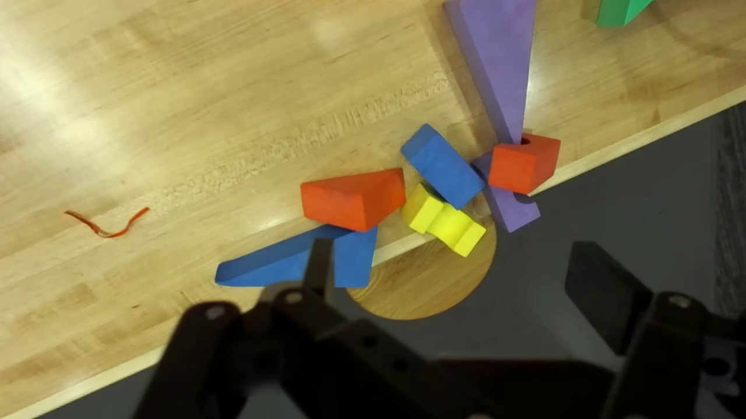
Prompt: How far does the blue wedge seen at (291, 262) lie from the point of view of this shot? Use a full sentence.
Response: Seen from the camera, the blue wedge seen at (291, 262) lies at a depth of 40.8 centimeters.

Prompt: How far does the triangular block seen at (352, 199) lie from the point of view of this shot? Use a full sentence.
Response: Seen from the camera, the triangular block seen at (352, 199) lies at a depth of 38.4 centimeters.

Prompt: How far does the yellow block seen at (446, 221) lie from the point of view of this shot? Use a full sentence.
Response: Seen from the camera, the yellow block seen at (446, 221) lies at a depth of 42.3 centimeters.

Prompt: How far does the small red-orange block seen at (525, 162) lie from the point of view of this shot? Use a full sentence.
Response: Seen from the camera, the small red-orange block seen at (525, 162) lies at a depth of 36.5 centimeters.

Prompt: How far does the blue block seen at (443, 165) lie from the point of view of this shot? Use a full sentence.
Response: Seen from the camera, the blue block seen at (443, 165) lies at a depth of 38.9 centimeters.

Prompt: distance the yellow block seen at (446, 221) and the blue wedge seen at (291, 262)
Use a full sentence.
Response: Going straight from the yellow block seen at (446, 221) to the blue wedge seen at (291, 262) covers 15.6 centimeters.

